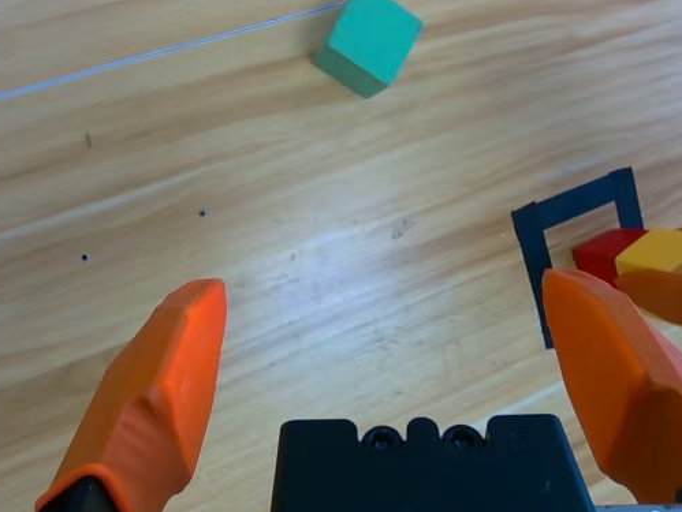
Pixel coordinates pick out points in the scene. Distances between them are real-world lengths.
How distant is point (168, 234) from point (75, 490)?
240 mm

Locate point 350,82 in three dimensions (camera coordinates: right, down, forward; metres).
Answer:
(0.006, -0.101, 0.313)

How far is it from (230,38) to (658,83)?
29.8 cm

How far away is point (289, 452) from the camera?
7.5cm

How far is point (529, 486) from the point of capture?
0.068 m

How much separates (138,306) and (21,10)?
16.4 cm

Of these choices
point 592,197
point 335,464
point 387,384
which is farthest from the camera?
point 592,197

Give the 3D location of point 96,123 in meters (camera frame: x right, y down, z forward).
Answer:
(-0.131, -0.071, 0.291)

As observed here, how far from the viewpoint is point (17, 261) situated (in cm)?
28.7

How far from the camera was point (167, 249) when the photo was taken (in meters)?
0.306

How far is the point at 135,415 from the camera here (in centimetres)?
9.3

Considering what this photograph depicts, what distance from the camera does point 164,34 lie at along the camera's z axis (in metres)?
0.295

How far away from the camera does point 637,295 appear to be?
317 mm

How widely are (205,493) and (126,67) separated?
251 mm

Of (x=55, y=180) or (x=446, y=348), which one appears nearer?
(x=55, y=180)

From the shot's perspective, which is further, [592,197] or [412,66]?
[592,197]

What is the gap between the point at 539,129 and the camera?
1.175 feet
